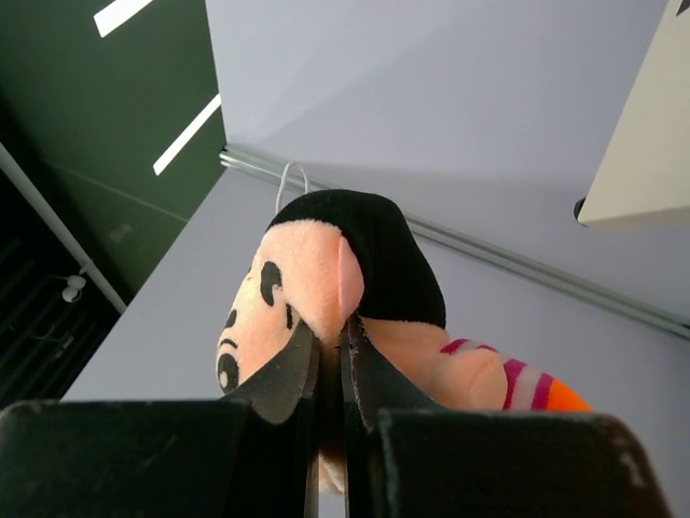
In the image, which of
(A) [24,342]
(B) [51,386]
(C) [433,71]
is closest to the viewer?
(C) [433,71]

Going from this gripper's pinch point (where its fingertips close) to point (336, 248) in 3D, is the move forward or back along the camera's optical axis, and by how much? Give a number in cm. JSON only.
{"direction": "back", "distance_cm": 2.1}

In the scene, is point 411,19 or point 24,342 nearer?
point 411,19

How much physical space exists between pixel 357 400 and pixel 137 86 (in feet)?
7.218

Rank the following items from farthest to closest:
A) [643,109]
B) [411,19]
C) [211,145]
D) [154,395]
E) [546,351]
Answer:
1. [211,145]
2. [546,351]
3. [154,395]
4. [411,19]
5. [643,109]

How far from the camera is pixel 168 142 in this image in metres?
2.162

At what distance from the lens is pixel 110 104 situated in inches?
75.15

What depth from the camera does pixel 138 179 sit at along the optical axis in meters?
2.246

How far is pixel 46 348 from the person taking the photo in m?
2.957

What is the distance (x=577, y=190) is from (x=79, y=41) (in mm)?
1931

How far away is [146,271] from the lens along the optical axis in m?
2.791

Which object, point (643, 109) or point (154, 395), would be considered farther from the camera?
point (154, 395)

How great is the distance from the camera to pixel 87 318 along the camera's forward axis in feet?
10.242

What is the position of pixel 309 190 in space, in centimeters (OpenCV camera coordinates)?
(-6.8, -14.0, 82.2)

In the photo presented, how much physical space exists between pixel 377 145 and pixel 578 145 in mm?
293

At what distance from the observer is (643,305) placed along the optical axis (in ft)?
2.533

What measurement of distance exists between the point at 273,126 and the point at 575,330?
0.652 meters

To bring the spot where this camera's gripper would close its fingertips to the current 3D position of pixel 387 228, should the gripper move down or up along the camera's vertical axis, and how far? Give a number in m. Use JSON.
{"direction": "up", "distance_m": 0.032}

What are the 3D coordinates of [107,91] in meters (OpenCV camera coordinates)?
(-1.059, -0.763, 1.861)

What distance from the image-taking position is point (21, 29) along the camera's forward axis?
5.531ft

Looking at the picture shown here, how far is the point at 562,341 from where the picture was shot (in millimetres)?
745

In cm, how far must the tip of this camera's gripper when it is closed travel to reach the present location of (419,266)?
3.7

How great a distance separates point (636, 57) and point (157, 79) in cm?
196.2

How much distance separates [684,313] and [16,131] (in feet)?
8.788

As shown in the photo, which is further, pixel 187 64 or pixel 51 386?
pixel 51 386

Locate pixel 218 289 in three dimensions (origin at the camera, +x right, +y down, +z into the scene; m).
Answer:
(-0.212, 0.046, 0.708)

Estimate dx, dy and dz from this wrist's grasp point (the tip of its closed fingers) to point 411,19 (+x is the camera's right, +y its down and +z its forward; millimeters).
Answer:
(85, -316, 362)
